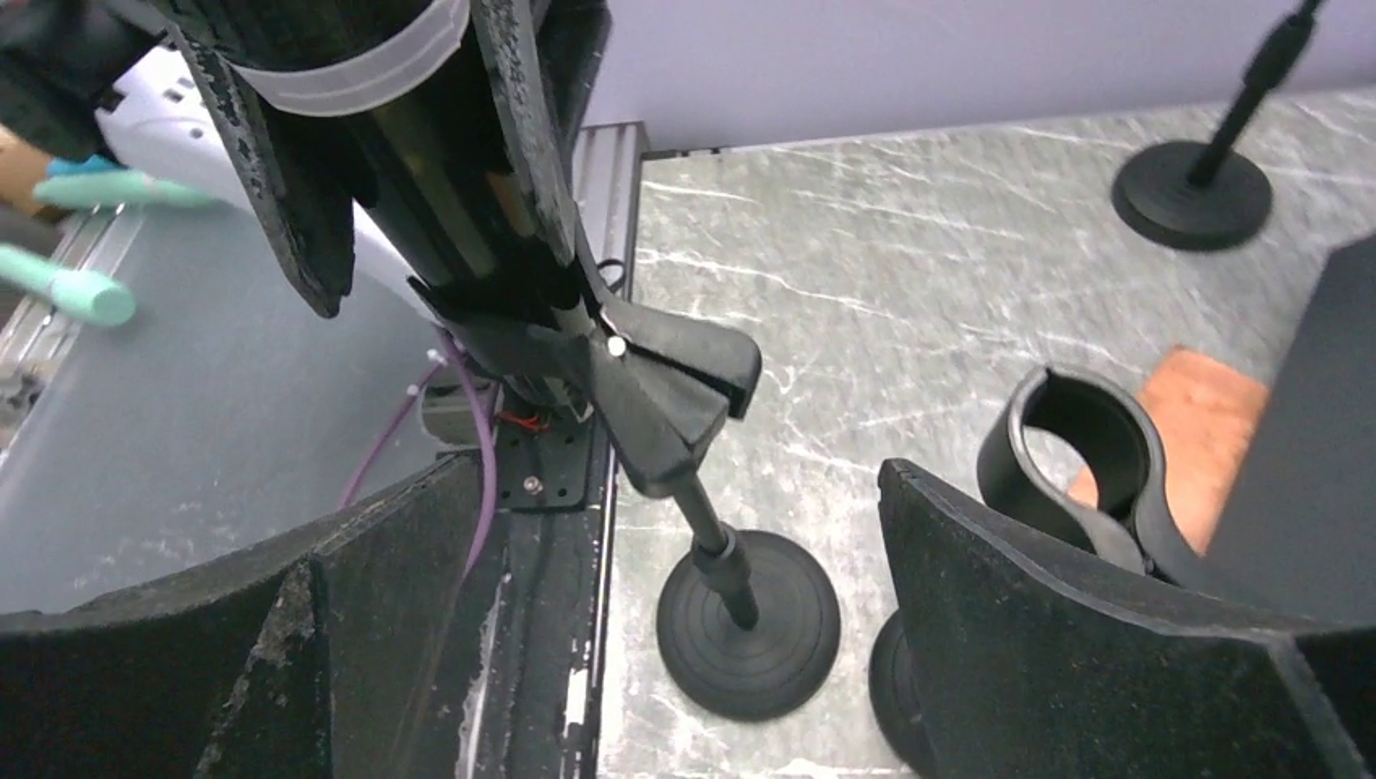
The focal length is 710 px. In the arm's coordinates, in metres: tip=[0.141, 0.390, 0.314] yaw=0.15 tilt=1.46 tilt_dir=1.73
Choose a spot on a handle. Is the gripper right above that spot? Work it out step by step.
Handle: pixel (438, 146)
Going straight down, the gripper lands at: (673, 474)
Error right in the picture: about -0.032 m
Error up in the picture: about 0.033 m
Picture right, in the arm's axes = (cos(yaw), sin(yaw)) = (cos(0.15), sin(0.15)) = (0.989, 0.149)
Picture up, in the arm's axes = (-sin(yaw), cos(yaw)) = (-0.149, 0.989)
Move = error right * picture right + error up * picture up = -0.032 * (0.989, 0.149) + 0.033 * (-0.149, 0.989) = (-0.037, 0.028) m
New position = tip + move = (0.141, 0.390) + (-0.037, 0.028) = (0.104, 0.418) m
Distance to move = sqrt((-0.037)^2 + 0.028^2) = 0.046 m
Lined up (within 0.02 m)? 0.046 >= 0.02, so no
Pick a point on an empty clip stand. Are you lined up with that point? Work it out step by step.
Empty clip stand: pixel (1079, 447)
Going straight down, the gripper lands at: (673, 474)
Error right in the picture: about 0.122 m
Error up in the picture: about 0.047 m
Picture right, in the arm's axes = (cos(yaw), sin(yaw)) = (cos(0.15), sin(0.15)) = (0.989, 0.149)
Picture up, in the arm's axes = (-sin(yaw), cos(yaw)) = (-0.149, 0.989)
Move = error right * picture right + error up * picture up = 0.122 * (0.989, 0.149) + 0.047 * (-0.149, 0.989) = (0.114, 0.065) m
New position = tip + move = (0.141, 0.390) + (0.114, 0.065) = (0.255, 0.455) m
Distance to move = sqrt(0.114^2 + 0.065^2) = 0.131 m
Lined up (within 0.02 m)? 0.131 >= 0.02, so no
